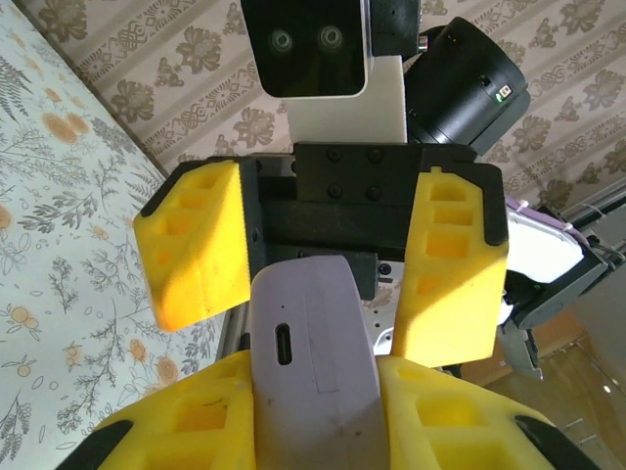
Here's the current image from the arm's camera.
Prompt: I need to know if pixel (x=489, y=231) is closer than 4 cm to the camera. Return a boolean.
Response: false

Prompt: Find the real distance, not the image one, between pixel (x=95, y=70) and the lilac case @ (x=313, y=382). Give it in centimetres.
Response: approximately 67.8 cm

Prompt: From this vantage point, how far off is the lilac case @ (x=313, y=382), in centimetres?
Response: approximately 7.1 cm

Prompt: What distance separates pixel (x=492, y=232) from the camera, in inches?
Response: approximately 4.0 in

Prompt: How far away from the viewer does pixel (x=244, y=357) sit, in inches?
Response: approximately 3.4 in

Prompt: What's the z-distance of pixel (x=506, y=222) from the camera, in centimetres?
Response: approximately 10.4 cm

